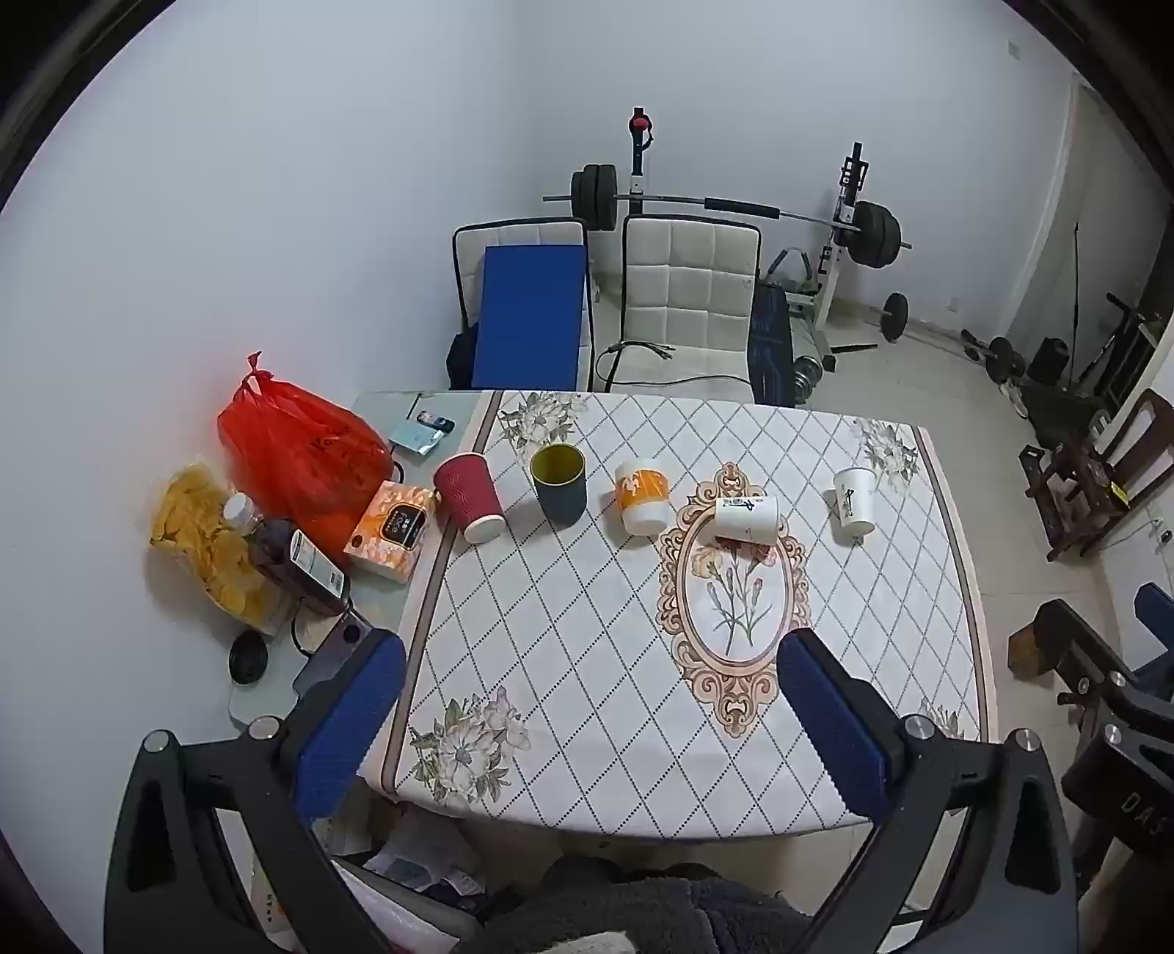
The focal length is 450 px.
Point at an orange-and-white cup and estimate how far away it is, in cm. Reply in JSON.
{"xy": [642, 485], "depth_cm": 60.2}
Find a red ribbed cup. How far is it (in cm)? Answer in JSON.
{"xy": [462, 481], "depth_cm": 61.8}
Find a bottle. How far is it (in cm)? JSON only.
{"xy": [283, 551], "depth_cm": 46.4}
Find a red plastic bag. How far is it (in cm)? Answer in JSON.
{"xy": [307, 459], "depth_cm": 56.1}
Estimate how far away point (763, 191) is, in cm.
174.2
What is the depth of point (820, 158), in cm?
150.9
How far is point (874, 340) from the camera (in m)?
2.092
